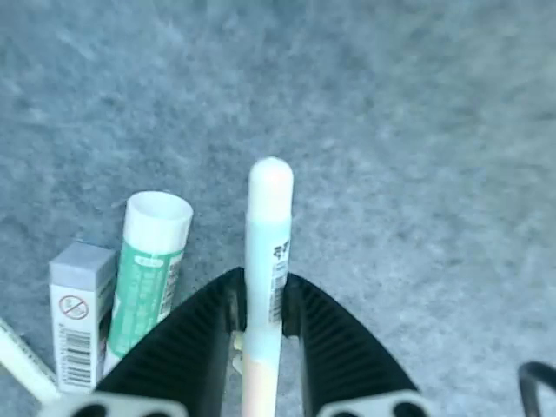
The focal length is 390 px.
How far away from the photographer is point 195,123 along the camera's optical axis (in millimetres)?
122

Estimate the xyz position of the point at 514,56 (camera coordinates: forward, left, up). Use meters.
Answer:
(0.112, -0.065, 0.043)

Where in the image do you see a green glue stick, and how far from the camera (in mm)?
(149, 265), 124 mm

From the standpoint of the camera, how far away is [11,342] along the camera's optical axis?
0.154 m

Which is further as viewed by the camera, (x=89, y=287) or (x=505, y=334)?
(x=505, y=334)

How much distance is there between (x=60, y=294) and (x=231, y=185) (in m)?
0.069

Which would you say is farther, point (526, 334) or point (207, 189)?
point (526, 334)

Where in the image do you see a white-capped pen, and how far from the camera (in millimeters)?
(268, 213), 109 millimeters

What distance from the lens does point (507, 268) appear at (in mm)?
143

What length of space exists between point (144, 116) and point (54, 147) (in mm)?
32

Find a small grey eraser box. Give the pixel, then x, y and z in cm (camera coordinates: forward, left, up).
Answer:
[78,304], at (13.5, 7.2, -3.3)

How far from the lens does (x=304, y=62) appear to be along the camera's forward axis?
11.4cm

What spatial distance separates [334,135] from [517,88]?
0.180 ft

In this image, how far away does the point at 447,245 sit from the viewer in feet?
0.457

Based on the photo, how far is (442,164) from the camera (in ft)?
0.415

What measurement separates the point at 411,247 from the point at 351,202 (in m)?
0.028

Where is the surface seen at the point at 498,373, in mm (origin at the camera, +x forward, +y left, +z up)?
(164, -88, -69)

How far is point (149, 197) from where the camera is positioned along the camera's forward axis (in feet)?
0.414

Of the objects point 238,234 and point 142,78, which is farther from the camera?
point 238,234

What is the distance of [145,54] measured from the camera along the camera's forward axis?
11.3 centimetres
